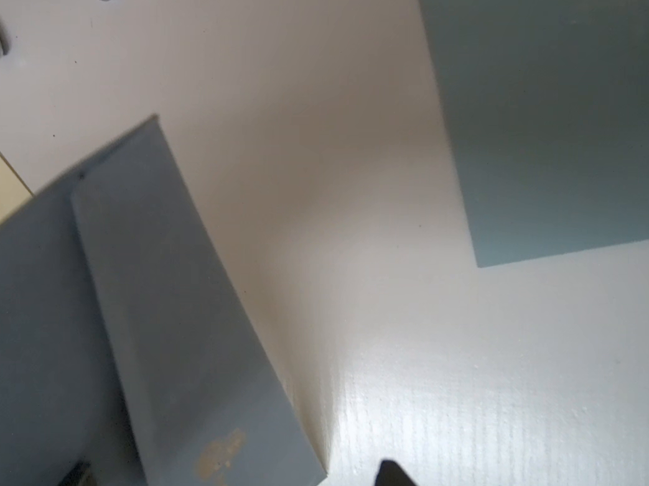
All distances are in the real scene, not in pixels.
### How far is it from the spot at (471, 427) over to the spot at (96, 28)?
The distance is about 30.1 centimetres.

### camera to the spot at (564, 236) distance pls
The spot at (564, 236) sits about 20.4 centimetres away.

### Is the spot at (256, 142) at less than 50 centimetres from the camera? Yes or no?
Yes.

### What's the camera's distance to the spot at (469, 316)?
I'd estimate 21.3 centimetres.

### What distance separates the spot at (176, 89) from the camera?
23.7 centimetres from the camera.

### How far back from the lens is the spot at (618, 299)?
Approximately 20.2 centimetres.

